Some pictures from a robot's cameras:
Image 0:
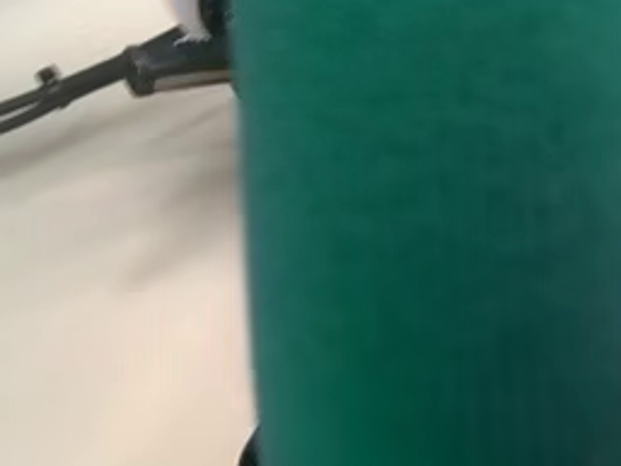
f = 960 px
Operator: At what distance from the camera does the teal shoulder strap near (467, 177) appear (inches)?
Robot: 1.9
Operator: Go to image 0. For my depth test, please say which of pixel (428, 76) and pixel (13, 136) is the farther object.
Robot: pixel (13, 136)
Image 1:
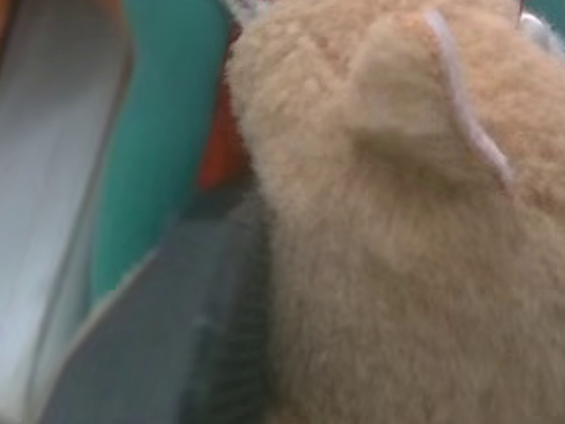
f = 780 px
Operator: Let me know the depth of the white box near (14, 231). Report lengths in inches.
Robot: 4.0
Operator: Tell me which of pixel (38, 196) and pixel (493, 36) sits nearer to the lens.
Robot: pixel (493, 36)
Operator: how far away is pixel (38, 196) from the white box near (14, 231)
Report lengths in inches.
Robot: 0.2
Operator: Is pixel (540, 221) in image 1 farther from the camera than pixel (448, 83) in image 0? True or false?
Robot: true
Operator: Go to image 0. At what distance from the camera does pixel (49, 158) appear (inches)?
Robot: 16.3
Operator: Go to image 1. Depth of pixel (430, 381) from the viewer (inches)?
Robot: 3.2
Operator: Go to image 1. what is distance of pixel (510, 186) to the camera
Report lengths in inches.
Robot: 3.0
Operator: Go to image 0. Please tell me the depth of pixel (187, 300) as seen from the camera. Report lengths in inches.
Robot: 12.6
